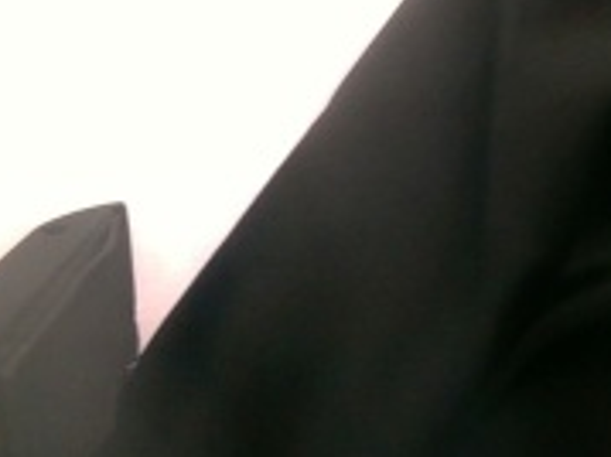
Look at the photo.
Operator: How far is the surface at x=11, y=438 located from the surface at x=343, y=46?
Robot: 11.7 cm
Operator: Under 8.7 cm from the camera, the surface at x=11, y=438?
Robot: Yep
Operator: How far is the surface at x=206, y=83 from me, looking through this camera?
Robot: 16.2 cm
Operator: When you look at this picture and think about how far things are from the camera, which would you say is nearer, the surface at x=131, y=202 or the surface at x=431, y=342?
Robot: The surface at x=431, y=342
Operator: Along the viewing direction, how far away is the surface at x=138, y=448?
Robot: 10.4 cm
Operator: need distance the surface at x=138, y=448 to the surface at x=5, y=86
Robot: 10.3 cm
